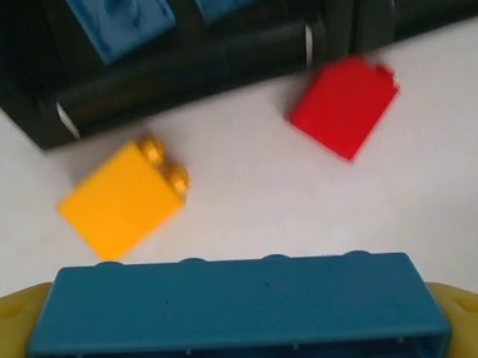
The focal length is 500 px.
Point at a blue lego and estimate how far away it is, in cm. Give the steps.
Position in the image: (274, 343)
Edges: (29, 342), (448, 342)
Span in pixels = 448 - 29 = 419 px
Real span ~ 6.5 cm
Distance = focal length * real span / span in pixels = 500 * 6.5 / 419 = 7.8 cm
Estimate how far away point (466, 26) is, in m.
0.219
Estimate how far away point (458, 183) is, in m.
0.226
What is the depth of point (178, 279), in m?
0.081
